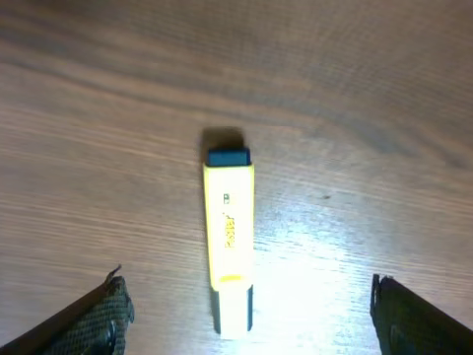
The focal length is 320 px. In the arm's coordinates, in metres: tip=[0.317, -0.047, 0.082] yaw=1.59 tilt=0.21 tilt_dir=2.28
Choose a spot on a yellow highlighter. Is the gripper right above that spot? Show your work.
Yellow highlighter: pixel (229, 168)
Spot straight below the gripper: (230, 201)
Error right in the picture ~ -0.001 m
Error up in the picture ~ 0.019 m
Picture right, in the arm's axes = (cos(yaw), sin(yaw)) = (cos(1.59), sin(1.59)) = (-0.019, 1.000)
Picture up, in the arm's axes = (-sin(yaw), cos(yaw)) = (-1.000, -0.019)
Move = error right * picture right + error up * picture up = -0.001 * (-0.019, 1.000) + 0.019 * (-1.000, -0.019) = (-0.019, -0.001) m
New position = tip + move = (0.317, -0.047) + (-0.019, -0.001) = (0.298, -0.048) m
Distance to move = sqrt((-0.019)**2 + (-0.001)**2) = 0.019 m
Lined up (within 0.02 m)? 0.019 < 0.02, so yes
